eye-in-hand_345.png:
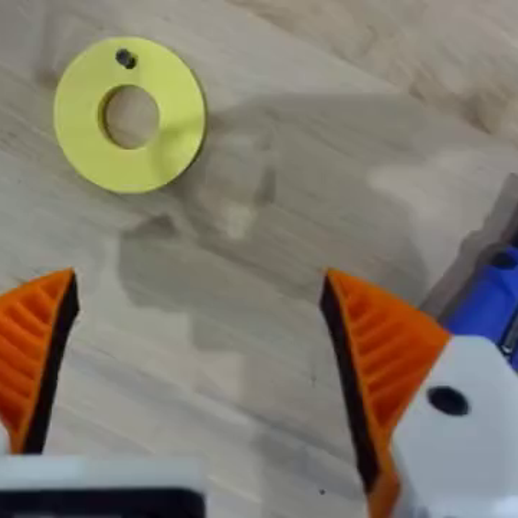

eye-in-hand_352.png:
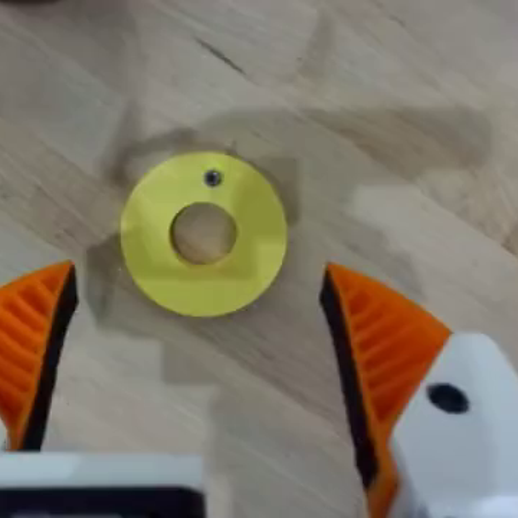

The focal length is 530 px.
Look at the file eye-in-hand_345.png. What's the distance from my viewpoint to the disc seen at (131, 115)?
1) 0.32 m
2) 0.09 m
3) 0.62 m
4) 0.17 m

1

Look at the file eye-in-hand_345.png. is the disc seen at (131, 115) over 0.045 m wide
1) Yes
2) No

1

